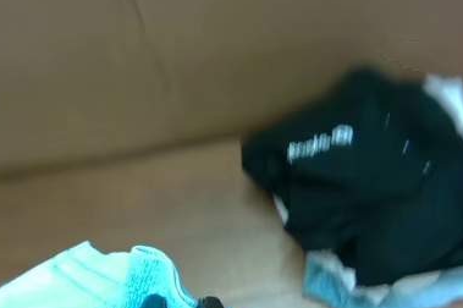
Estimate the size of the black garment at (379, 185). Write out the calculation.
Actual size ≈ 22.8 cm
Edges: (308, 108), (453, 266)
Size in the image = sqrt((453 - 308)^2 + (266 - 108)^2) = 214 px
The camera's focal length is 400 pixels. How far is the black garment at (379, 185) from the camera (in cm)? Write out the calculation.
Depth = focal length * actual size / size in the image = 400 * 22.8 / 214 = 42.6 cm
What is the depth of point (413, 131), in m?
0.439
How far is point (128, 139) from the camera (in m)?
0.651
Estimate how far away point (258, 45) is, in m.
0.491
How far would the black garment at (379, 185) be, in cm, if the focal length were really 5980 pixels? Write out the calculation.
Depth = focal length * actual size / size in the image = 5980 * 22.8 / 214 = 637.1 cm
